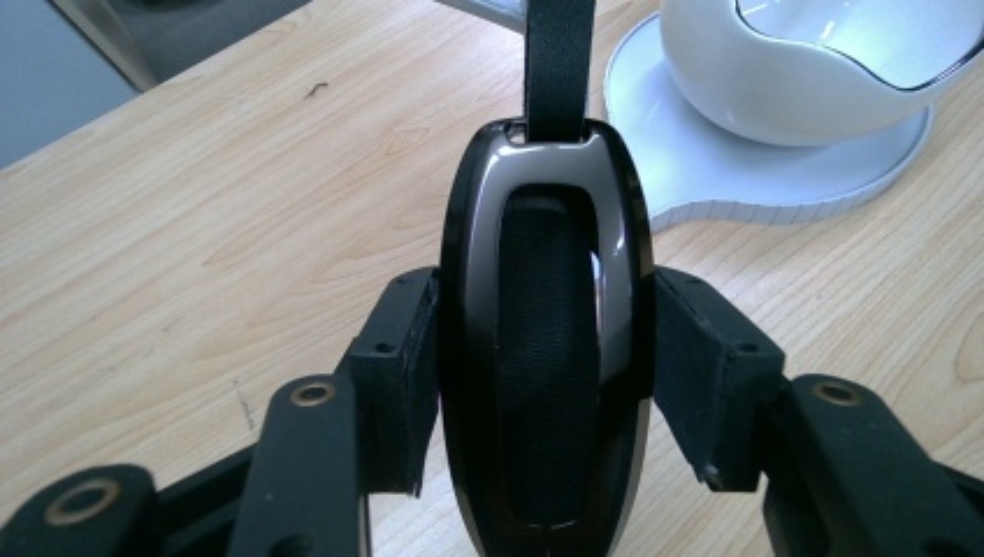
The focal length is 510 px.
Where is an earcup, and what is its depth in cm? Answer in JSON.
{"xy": [548, 321], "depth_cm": 9.4}
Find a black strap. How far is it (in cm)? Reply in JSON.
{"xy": [555, 98], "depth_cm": 9.2}
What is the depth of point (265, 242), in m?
0.293
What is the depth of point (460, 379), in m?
0.094
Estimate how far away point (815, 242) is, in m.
0.246
